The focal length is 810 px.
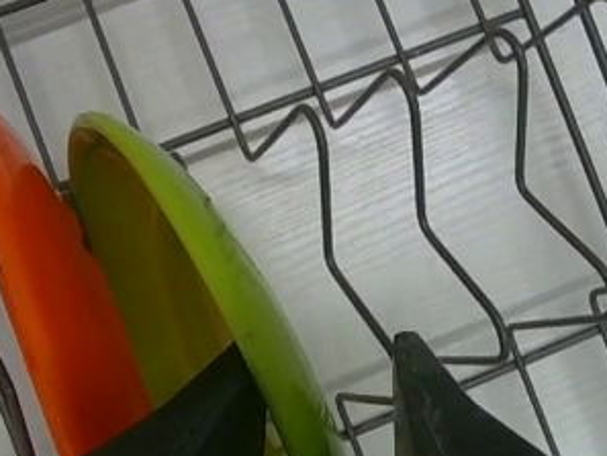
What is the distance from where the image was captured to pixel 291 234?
0.29 m

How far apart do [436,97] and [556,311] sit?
0.294 ft

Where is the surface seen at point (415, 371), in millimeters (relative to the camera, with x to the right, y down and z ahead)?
(17, 21, 119)

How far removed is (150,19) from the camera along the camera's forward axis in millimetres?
294

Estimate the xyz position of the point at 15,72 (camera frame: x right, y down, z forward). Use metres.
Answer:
(-0.100, -0.054, 0.289)

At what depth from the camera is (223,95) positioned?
0.29m

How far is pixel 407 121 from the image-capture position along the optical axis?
0.960 feet

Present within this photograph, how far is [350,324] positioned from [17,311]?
0.15 meters

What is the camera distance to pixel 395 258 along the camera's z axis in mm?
289

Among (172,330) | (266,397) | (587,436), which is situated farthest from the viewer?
(587,436)

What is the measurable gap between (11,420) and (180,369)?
120mm

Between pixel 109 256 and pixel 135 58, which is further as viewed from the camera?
pixel 135 58

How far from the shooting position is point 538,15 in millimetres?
295

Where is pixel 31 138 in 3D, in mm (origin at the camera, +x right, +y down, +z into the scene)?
(-95, -31, 290)

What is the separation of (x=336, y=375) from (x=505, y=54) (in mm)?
132

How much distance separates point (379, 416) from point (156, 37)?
156mm

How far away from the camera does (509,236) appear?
28.9 cm

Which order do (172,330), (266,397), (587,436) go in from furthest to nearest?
(587,436) → (172,330) → (266,397)

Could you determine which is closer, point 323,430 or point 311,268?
point 323,430

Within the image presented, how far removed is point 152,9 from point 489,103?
0.13m

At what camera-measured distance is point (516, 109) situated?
0.29 meters

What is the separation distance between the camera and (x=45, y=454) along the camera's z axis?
28.2cm
